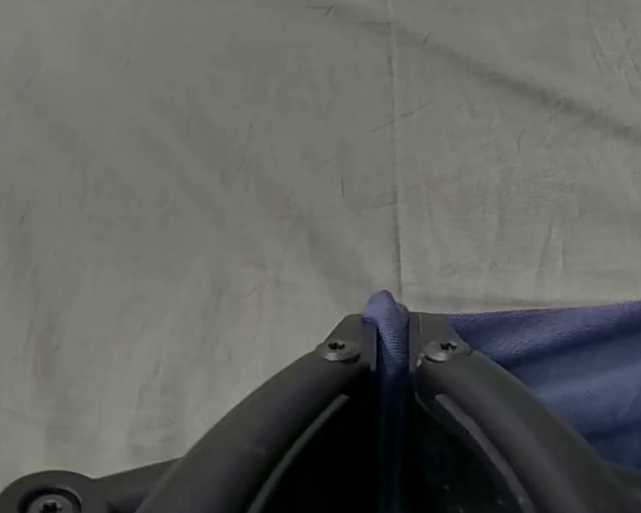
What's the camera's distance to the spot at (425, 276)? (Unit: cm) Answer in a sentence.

The camera is 17.5 centimeters from the spot at (425, 276).

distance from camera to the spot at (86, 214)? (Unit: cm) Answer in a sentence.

The camera is 19.6 centimeters from the spot at (86, 214).

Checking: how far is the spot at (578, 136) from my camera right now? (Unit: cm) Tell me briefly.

18.9 centimeters or so.

